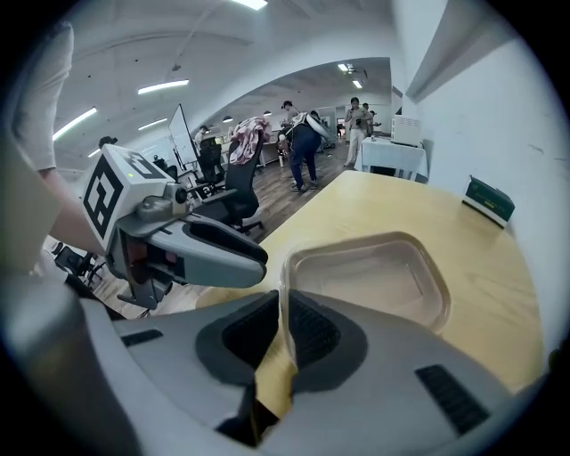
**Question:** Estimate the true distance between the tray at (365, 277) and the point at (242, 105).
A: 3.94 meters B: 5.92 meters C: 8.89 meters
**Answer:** B

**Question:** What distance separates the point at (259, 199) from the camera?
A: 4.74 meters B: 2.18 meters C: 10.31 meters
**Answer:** B

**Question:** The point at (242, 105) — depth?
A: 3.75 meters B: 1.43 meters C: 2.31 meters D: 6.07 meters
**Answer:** A

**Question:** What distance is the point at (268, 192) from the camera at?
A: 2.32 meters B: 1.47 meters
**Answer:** A

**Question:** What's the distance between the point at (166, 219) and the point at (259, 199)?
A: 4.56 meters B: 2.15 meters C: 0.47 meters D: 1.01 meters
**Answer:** B

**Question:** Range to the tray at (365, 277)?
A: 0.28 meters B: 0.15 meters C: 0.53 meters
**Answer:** B

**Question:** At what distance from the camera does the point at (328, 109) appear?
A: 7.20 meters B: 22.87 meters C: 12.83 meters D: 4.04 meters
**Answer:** D

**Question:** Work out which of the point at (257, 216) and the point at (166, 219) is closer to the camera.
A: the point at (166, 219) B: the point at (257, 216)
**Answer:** A

